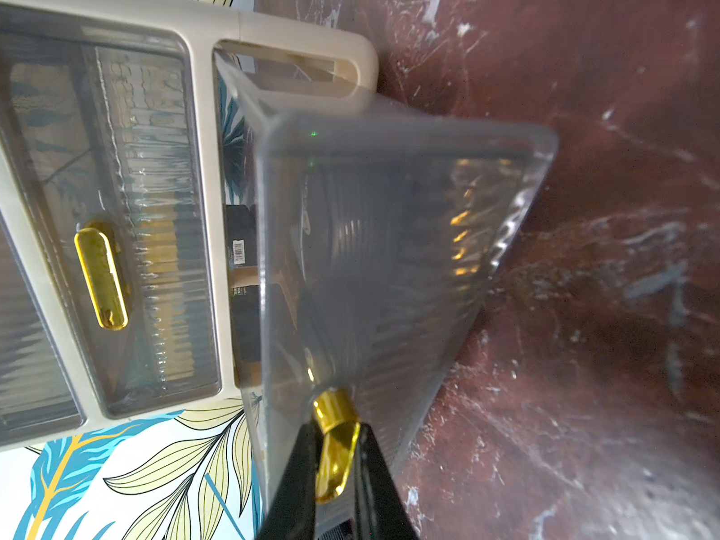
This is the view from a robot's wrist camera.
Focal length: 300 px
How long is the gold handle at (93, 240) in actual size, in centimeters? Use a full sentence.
The longest visible dimension of the gold handle at (93, 240) is 6 cm.
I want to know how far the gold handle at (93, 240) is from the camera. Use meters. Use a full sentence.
The depth of the gold handle at (93, 240) is 0.14 m.
